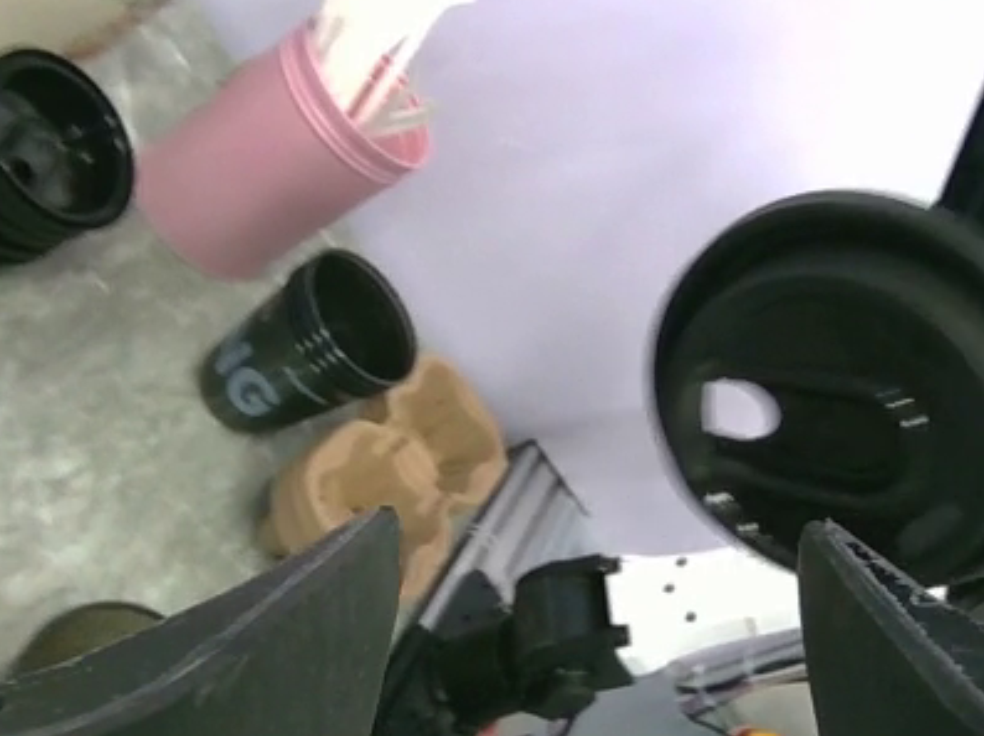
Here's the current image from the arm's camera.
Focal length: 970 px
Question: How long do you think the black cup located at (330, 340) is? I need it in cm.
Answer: 12.9 centimetres

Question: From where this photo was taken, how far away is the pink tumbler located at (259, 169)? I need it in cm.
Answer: 58.2 centimetres

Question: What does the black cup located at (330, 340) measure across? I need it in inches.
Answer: 2.7 inches

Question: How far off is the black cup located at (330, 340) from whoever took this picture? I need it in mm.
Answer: 533 millimetres

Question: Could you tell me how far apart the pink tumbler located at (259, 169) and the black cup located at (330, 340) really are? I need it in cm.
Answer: 13.2 centimetres

